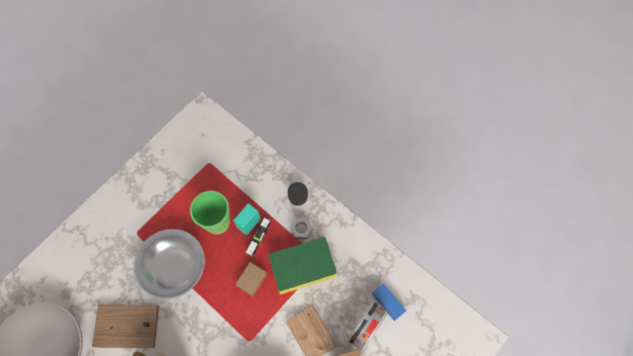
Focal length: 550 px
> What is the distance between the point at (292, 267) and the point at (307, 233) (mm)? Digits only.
77
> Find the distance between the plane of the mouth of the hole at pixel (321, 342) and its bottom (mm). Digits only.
6
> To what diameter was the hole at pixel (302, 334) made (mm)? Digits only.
21
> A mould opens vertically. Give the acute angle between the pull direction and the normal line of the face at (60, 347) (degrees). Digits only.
1
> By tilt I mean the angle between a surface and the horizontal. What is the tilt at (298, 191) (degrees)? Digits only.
0
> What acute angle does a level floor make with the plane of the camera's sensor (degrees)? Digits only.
21
